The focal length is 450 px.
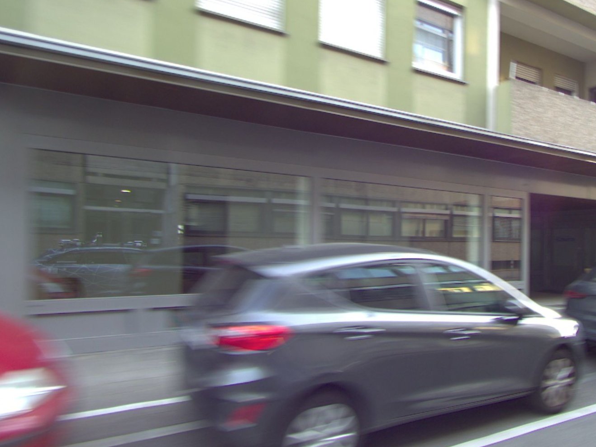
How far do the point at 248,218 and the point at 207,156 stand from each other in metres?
5.83

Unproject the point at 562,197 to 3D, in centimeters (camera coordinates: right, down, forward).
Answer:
(702, -66, 1123)

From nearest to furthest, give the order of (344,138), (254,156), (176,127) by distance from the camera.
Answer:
1. (176,127)
2. (254,156)
3. (344,138)

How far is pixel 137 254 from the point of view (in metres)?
10.9

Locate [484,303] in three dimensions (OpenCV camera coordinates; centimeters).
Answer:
(160, 66, 368)

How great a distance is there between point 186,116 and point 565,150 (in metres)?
6.81

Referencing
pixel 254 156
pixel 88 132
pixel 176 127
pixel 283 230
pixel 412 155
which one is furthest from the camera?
pixel 283 230

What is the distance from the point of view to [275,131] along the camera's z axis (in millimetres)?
6732

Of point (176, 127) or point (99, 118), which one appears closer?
point (99, 118)

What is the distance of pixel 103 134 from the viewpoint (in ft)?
18.8

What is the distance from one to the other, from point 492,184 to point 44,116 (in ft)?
24.6

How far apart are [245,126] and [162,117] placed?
112 cm

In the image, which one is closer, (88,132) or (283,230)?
(88,132)

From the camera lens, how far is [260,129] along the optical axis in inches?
262

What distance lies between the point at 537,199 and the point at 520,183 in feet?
11.6

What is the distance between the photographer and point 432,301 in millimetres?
3317

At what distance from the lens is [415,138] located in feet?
25.1

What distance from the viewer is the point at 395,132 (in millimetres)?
7410

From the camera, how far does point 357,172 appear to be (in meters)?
7.30

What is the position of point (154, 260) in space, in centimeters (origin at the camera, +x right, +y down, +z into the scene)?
(-340, 86, 1101)

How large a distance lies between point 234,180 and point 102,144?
242 inches

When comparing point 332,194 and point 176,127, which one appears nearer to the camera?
point 176,127

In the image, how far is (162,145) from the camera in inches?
236
